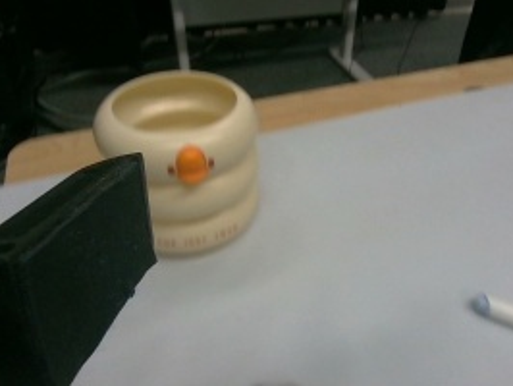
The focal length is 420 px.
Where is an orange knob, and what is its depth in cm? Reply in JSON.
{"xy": [191, 166], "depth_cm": 23.9}
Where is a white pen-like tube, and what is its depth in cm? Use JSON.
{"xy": [496, 309], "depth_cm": 26.5}
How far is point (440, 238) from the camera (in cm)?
32.4
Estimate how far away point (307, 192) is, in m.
0.36
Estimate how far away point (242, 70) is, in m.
1.91
